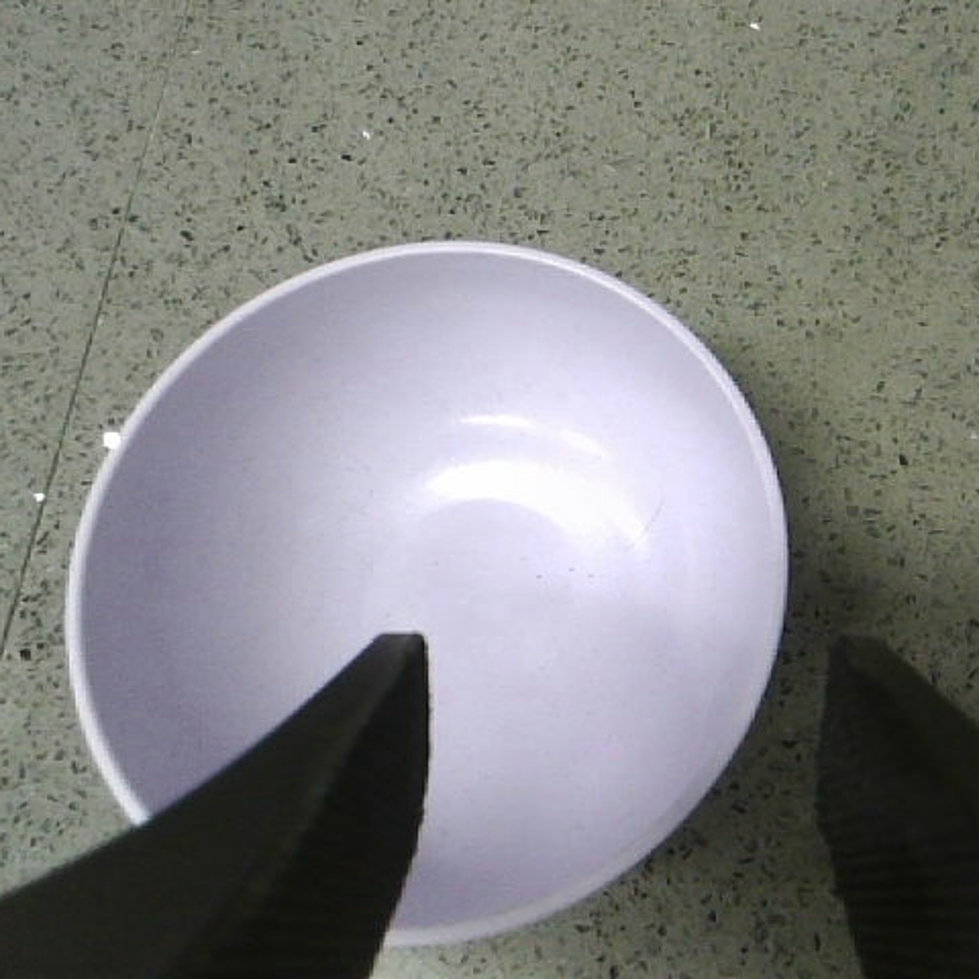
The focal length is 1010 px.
1. How far does the arm still need to advance before the fingertips are even with the bowl at (464,443), in mm? Return JSON.
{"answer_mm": 123}
2. For the next grasp on the bowl at (464,443), shift left or shift right? Return JSON.
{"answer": "left"}
